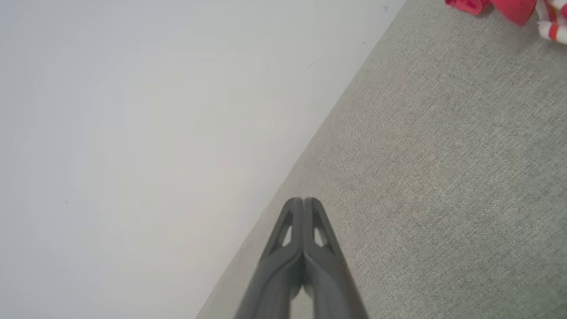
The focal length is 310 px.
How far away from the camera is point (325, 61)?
0.54 meters

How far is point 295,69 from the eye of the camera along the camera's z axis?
0.54m

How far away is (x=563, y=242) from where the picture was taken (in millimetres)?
116

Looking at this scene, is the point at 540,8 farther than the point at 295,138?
No

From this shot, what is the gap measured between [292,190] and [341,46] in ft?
0.95

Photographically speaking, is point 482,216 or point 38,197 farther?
point 38,197

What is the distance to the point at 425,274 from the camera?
0.17 metres

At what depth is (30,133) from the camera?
0.51 metres

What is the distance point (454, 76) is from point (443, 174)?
0.245ft

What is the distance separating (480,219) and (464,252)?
0.02m

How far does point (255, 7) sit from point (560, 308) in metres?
0.51

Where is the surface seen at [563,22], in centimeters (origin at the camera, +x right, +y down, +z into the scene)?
(13.7, -6.7, 13.7)

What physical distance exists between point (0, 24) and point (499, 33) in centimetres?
59.6

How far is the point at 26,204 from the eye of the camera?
563 millimetres

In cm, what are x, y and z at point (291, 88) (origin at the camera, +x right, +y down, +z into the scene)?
(1.5, -12.8, 55.3)

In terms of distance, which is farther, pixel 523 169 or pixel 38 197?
pixel 38 197

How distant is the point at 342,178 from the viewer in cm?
28.1

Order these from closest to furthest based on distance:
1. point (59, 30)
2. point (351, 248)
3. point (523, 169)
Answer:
1. point (523, 169)
2. point (351, 248)
3. point (59, 30)

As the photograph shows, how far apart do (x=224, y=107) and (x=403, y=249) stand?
0.43 meters

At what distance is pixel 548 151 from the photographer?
13.5cm

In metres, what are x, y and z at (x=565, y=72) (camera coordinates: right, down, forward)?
(0.141, -0.043, 0.142)

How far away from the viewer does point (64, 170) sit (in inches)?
21.61

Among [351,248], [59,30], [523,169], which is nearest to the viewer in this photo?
[523,169]
